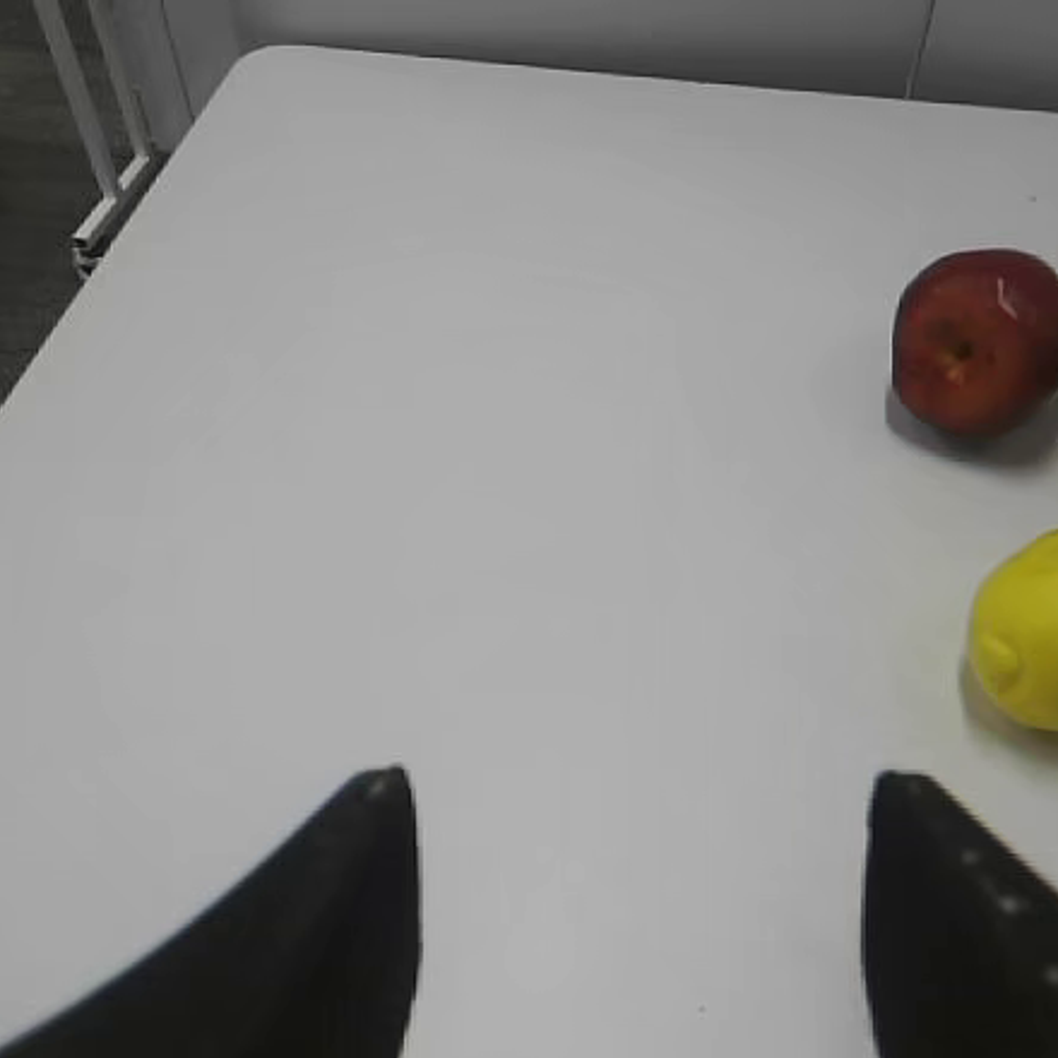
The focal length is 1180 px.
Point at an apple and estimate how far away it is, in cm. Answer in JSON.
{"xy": [987, 337], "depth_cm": 41.6}
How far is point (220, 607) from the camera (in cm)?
40.5
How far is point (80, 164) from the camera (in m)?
1.82
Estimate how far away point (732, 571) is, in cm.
41.3
